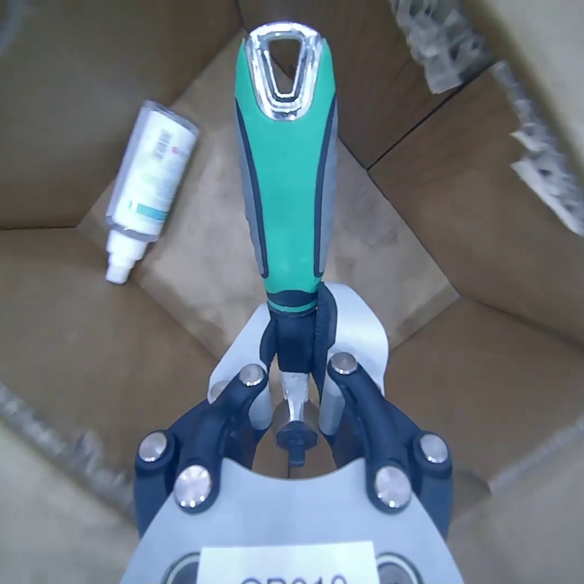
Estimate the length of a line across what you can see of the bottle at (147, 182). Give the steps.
Real size ≈ 15.0 cm
Opposite edges: (111, 282), (173, 112)
Apparent size = √((173 - 111)² + (282 - 112)²) = 181 px
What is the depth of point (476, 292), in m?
0.21
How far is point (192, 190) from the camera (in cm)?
22.4
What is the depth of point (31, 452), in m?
0.12
